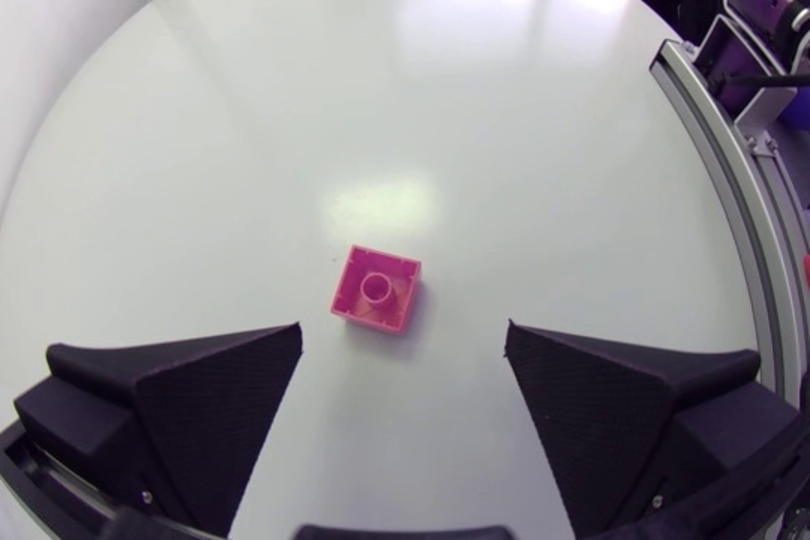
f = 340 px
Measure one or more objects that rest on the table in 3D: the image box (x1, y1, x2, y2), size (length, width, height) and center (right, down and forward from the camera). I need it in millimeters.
pink plastic block: [332, 246, 422, 334]; [33, 32, 22]; [-12, 10, 155] mm

